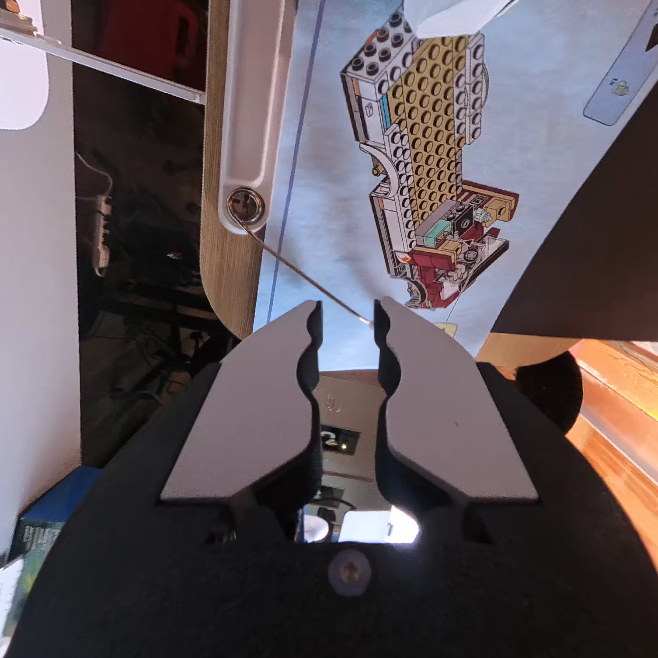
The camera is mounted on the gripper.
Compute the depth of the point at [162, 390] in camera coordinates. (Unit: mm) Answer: 2352mm
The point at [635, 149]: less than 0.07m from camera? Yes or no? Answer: no
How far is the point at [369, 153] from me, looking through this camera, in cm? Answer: 11.3cm
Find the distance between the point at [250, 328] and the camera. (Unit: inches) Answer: 6.1in
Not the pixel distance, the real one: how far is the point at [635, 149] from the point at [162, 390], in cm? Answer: 255.5cm
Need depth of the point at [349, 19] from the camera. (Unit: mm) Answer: 90mm
